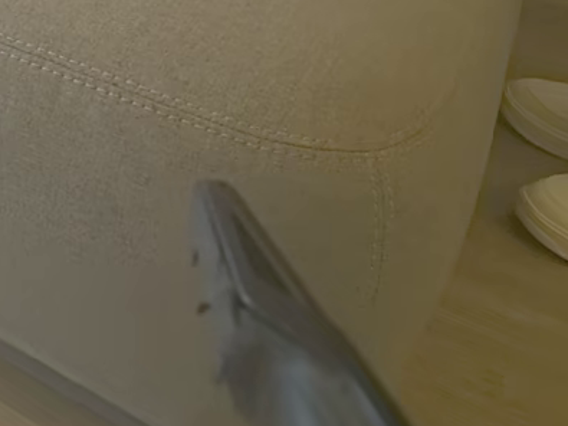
Question: What is the Euclidean distance between point (397, 87) and point (537, 33), in centimetres? Tell me briefly.
Answer: Going straight from point (397, 87) to point (537, 33) covers 95.4 centimetres.

Question: As seen in the photo, which lies farther from the camera: point (537, 33) or point (181, 246)? Tell me briefly.
Answer: Between point (537, 33) and point (181, 246), the one lying at greater depth is point (537, 33).

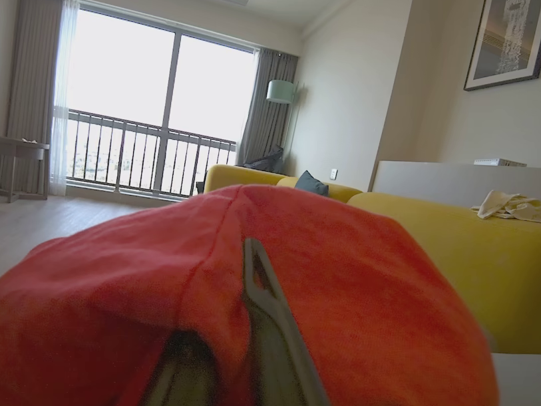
Question: What is the Euclidean distance between point (110, 90) and the yellow sofa at (473, 255), in centimetres? Tell me briefly.
Answer: Going straight from point (110, 90) to the yellow sofa at (473, 255) covers 352.5 centimetres.

Question: As seen in the photo, which lies farther from the camera: point (341, 74) or point (110, 90)? Tell me briefly.
Answer: Between point (341, 74) and point (110, 90), the one lying at greater depth is point (110, 90).

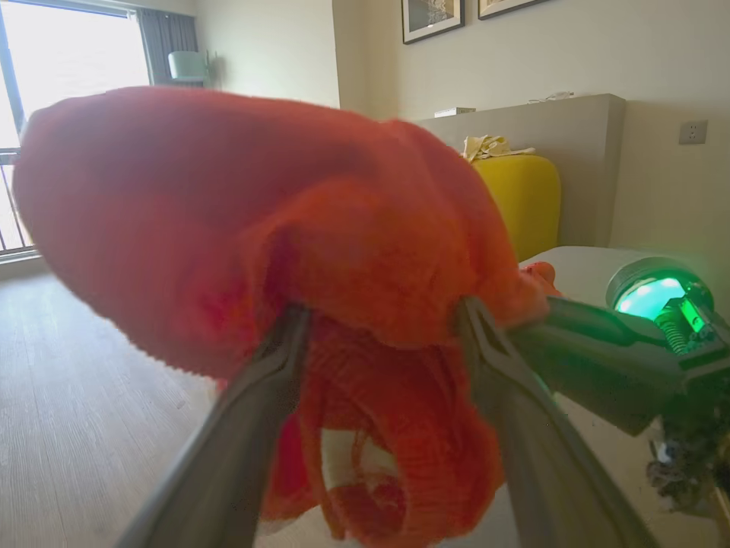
Question: What is the Euclidean distance between point (381, 64) and point (724, 84), in centimetres? Tell me briefly.
Answer: Going straight from point (381, 64) to point (724, 84) covers 175.6 centimetres.

Question: As seen in the photo, which lies farther from the camera: point (271, 87) or point (381, 64)? Tell me briefly.
Answer: Between point (271, 87) and point (381, 64), the one lying at greater depth is point (271, 87).

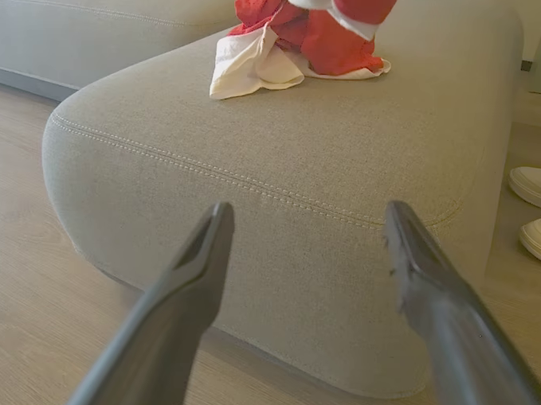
Question: What is the Euclidean distance between point (268, 61) and point (140, 355), in centimetres? Tell me briefly.
Answer: Going straight from point (268, 61) to point (140, 355) covers 44.2 centimetres.

Question: As seen in the photo, which lies farther from the camera: point (537, 15) or the seat at (292, 138)? Tell me briefly.
Answer: Between point (537, 15) and the seat at (292, 138), the one lying at greater depth is point (537, 15).

